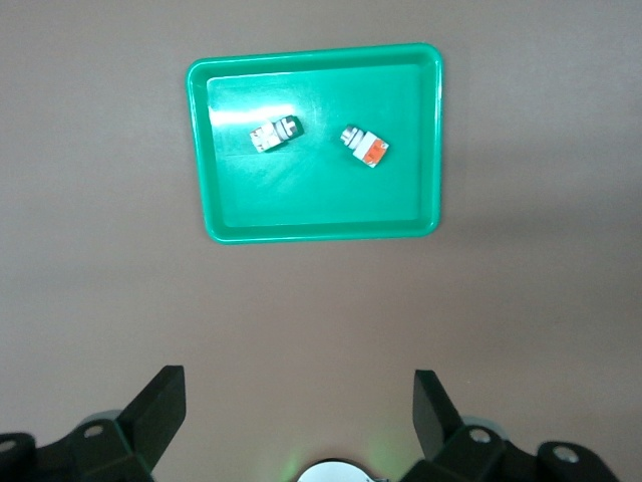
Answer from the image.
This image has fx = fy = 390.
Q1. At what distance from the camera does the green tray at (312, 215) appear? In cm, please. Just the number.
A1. 57.8

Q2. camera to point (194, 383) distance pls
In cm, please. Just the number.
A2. 66.8

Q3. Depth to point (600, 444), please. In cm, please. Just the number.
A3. 66.6

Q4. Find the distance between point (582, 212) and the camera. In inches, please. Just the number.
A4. 21.9

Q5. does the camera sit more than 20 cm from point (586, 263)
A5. yes

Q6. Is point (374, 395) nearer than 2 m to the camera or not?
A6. yes

